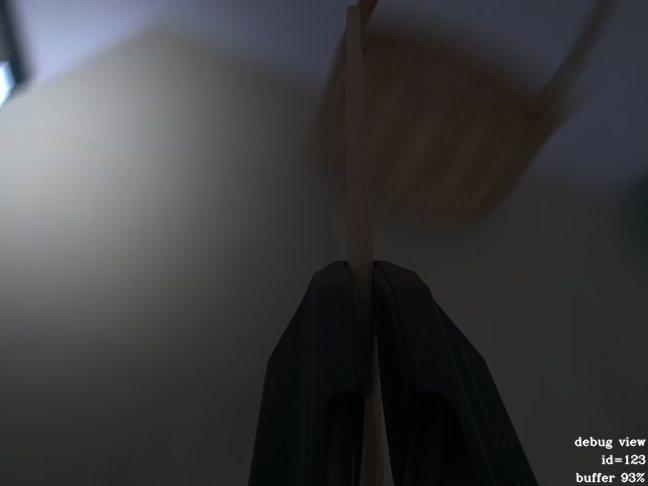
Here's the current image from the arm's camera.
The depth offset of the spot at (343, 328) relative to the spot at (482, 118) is -24.2 cm.
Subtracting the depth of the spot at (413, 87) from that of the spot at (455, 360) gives -24.3 cm.
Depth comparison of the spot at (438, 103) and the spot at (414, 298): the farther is the spot at (438, 103).
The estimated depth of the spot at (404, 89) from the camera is 30.8 cm.
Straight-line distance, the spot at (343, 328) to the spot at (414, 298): 1.6 cm.
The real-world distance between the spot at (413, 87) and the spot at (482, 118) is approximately 5.8 cm.
